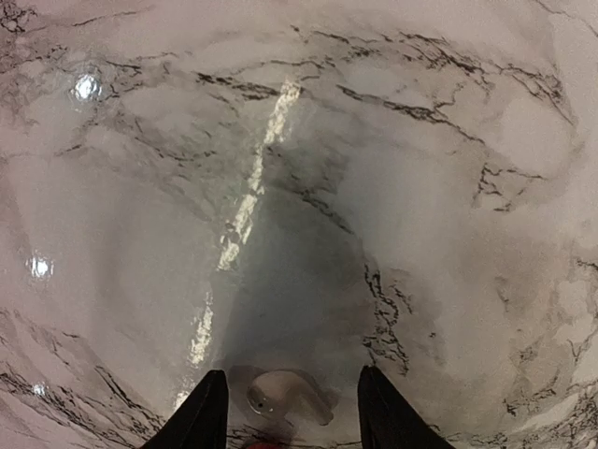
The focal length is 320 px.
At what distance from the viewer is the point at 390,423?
0.209ft

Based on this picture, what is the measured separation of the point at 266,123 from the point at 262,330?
6.1 cm

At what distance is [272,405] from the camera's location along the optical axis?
0.099 m

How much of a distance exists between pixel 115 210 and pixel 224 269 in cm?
3.9

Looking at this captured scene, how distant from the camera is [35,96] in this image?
3.27 inches

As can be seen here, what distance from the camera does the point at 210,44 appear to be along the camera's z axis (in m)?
0.081

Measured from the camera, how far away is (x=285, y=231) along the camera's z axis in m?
0.090

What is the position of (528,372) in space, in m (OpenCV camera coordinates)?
(0.098, 0.062, 0.098)

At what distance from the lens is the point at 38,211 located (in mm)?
89

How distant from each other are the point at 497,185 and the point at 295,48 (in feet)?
0.243

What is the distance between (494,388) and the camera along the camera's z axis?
3.88 inches

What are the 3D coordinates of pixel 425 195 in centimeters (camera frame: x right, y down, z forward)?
(3.9, -0.8, 8.8)

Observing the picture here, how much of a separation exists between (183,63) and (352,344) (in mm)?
99

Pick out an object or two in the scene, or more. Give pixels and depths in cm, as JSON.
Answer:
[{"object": "pale earbud", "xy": [285, 393], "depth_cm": 9.8}]

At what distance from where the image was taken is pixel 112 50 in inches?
3.20
